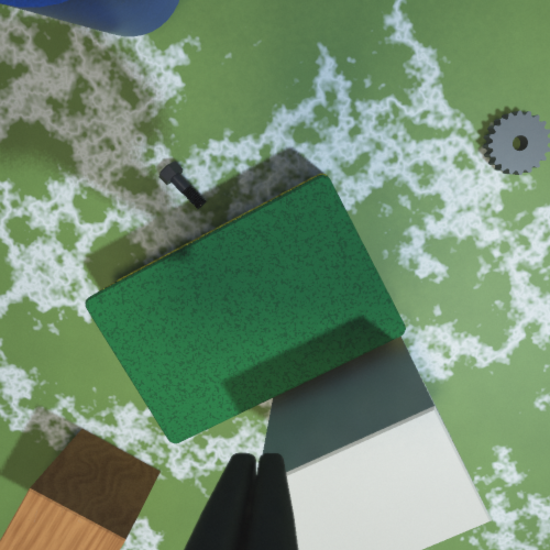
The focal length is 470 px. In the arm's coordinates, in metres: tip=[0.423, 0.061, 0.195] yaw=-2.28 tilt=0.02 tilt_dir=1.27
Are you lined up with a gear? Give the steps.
Gear: pixel (527, 149)
Going straight down, the gripper lands at: (287, 321)
Gap right in the picture ~ 0.105 m
Gap up in the picture ~ 0.070 m
Picture right, in the arm's axes = (cos(yaw), sin(yaw)) = (cos(-2.28), sin(-2.28)) = (-0.651, -0.759)
Picture up, in the arm's axes = (-sin(yaw), cos(yaw)) = (0.759, -0.651)
Move = gap right * picture right + gap up * picture up = 0.105 * (-0.651, -0.759) + 0.070 * (0.759, -0.651) = (-0.015, -0.125) m
Target = tip + move = (0.423, 0.061) + (-0.015, -0.125) = (0.408, -0.064) m
Length of the move = sqrt((-0.015)**2 + (-0.125)**2) = 0.126 m
Lined up (within 0.02 m)? 0.126 >= 0.02, so no
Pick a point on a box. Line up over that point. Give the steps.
Box: pixel (371, 459)
Going straight down, the gripper lands at: (287, 321)
Gap right in the picture ~ 0.030 m
Gap up in the picture ~ -0.031 m
Picture right, in the arm's axes = (cos(yaw), sin(yaw)) = (cos(-2.28), sin(-2.28)) = (-0.651, -0.759)
Picture up, in the arm's axes = (-sin(yaw), cos(yaw)) = (0.759, -0.651)
Move = gap right * picture right + gap up * picture up = 0.030 * (-0.651, -0.759) + (-0.031) * (0.759, -0.651) = (-0.043, -0.003) m
Target = tip + move = (0.423, 0.061) + (-0.043, -0.003) = (0.380, 0.058) m
Length of the move = sqrt((-0.043)**2 + (-0.003)**2) = 0.043 m
Already lined up (within 0.02 m)? 0.043 >= 0.02, so no
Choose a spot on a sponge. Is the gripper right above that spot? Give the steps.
Sponge: pixel (248, 310)
Going straight down, the gripper lands at: (287, 321)
Gap right in the picture ~ -0.015 m
Gap up in the picture ~ 0.004 m
Picture right, in the arm's axes = (cos(yaw), sin(yaw)) = (cos(-2.28), sin(-2.28)) = (-0.651, -0.759)
Picture up, in the arm's axes = (-sin(yaw), cos(yaw)) = (0.759, -0.651)
Move = gap right * picture right + gap up * picture up = -0.015 * (-0.651, -0.759) + 0.004 * (0.759, -0.651) = (0.013, 0.009) m
Target = tip + move = (0.423, 0.061) + (0.013, 0.009) = (0.436, 0.070) m
Length of the move = sqrt(0.013**2 + 0.009**2) = 0.016 m
Lined up (within 0.02 m)? 0.016 < 0.02, so yes
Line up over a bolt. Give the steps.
Bolt: pixel (180, 184)
Going straight down, the gripper lands at: (287, 321)
Gap right in the picture ~ -0.049 m
Gap up in the picture ~ 0.054 m
Picture right, in the arm's axes = (cos(yaw), sin(yaw)) = (cos(-2.28), sin(-2.28)) = (-0.651, -0.759)
Picture up, in the arm's axes = (-sin(yaw), cos(yaw)) = (0.759, -0.651)
Move = gap right * picture right + gap up * picture up = -0.049 * (-0.651, -0.759) + 0.054 * (0.759, -0.651) = (0.073, 0.002) m
Target = tip + move = (0.423, 0.061) + (0.073, 0.002) = (0.496, 0.063) m
Length of the move = sqrt(0.073**2 + 0.002**2) = 0.073 m
Already lined up (within 0.02 m)? 0.073 >= 0.02, so no
